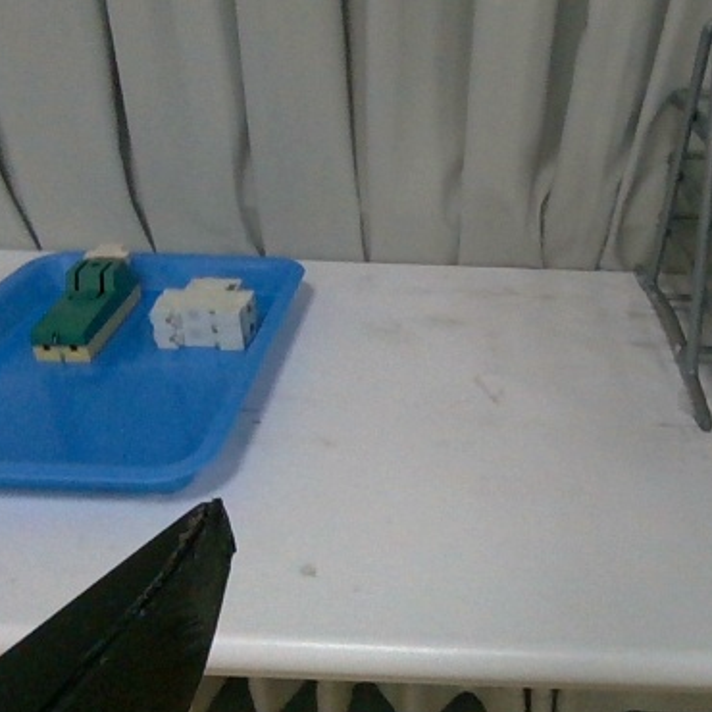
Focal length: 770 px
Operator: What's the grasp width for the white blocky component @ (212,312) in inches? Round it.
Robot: Something like 3 inches.
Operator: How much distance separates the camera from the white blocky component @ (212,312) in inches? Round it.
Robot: The white blocky component @ (212,312) sits about 25 inches away.
